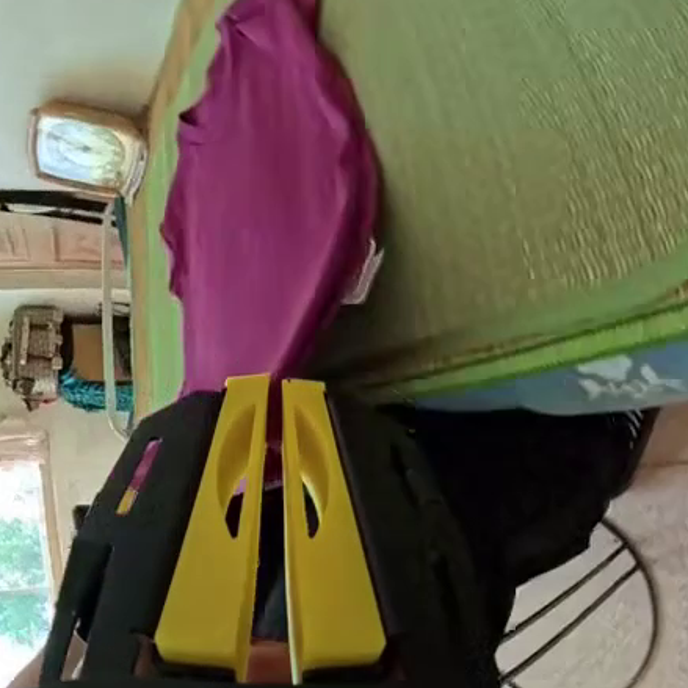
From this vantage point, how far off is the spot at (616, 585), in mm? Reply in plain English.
The distance between the lens and the spot at (616, 585) is 545 millimeters.
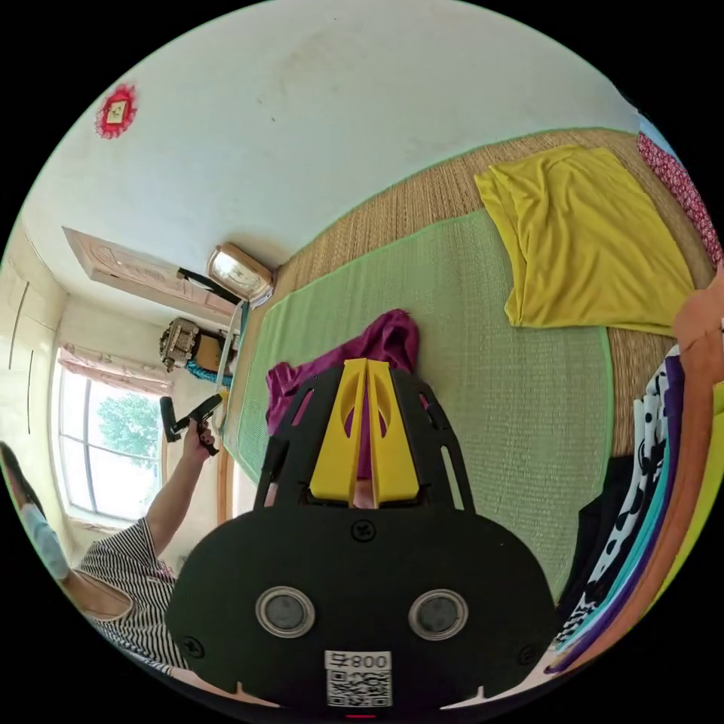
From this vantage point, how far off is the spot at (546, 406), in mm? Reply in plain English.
The distance between the lens and the spot at (546, 406) is 190 millimeters.
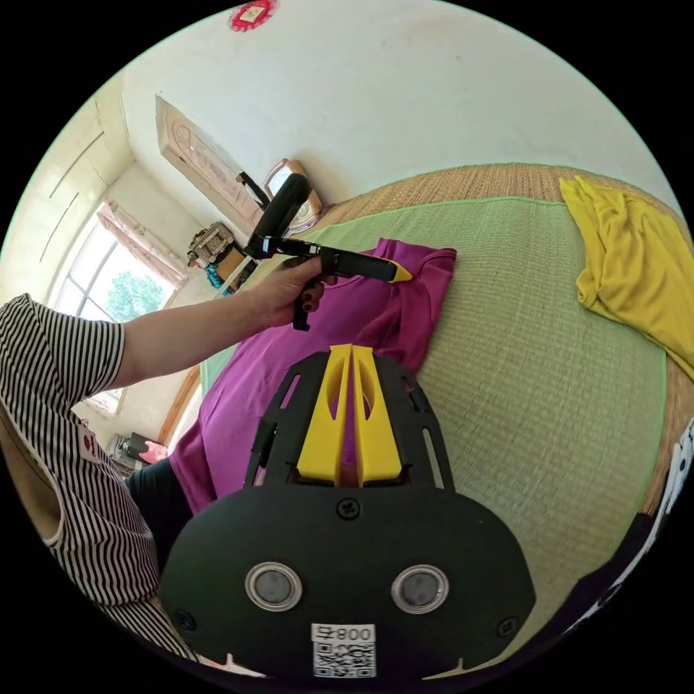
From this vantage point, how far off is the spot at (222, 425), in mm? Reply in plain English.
The distance between the lens and the spot at (222, 425) is 336 millimeters.
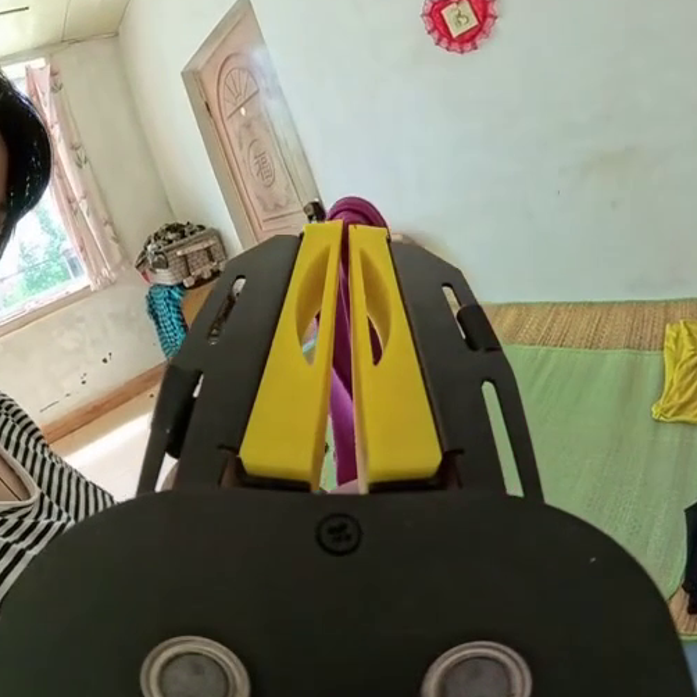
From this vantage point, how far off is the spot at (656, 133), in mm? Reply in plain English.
The distance between the lens and the spot at (656, 133) is 738 millimeters.
